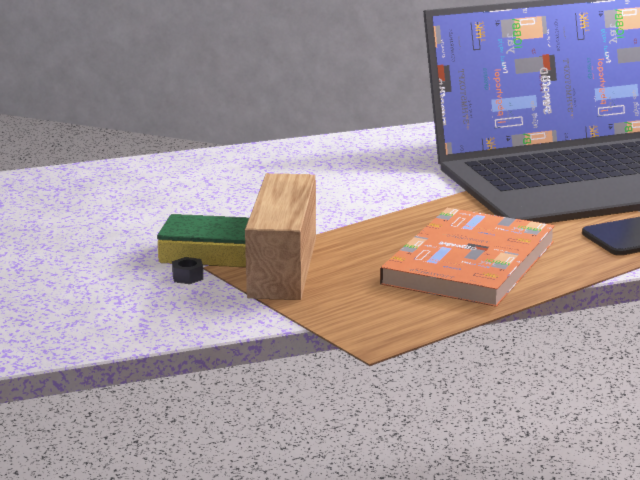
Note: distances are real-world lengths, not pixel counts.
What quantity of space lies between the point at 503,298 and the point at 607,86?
53.6 cm

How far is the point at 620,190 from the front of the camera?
70.28 inches

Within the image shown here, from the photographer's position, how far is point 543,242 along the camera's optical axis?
163.4 centimetres

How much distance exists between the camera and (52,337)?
1.45 m

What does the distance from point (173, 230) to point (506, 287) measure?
371mm

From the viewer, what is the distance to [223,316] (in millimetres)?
1496

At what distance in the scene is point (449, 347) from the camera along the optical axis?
10.403ft

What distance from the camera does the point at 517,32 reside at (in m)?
1.91

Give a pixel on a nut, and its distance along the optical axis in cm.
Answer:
(187, 270), 156.5 cm

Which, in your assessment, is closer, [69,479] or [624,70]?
[624,70]

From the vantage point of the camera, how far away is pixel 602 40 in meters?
1.94

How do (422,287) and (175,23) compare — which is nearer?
(422,287)

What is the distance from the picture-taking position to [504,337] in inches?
126.53

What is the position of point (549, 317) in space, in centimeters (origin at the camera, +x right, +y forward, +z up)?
(51.8, 330.6, -17.5)

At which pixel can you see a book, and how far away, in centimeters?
(468, 256), 157.8 centimeters

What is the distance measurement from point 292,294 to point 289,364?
1593 mm

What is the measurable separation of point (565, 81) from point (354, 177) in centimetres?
31.3

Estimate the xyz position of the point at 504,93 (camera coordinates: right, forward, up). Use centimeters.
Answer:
(24.0, 190.6, 19.1)

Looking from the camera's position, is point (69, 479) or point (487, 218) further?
point (69, 479)
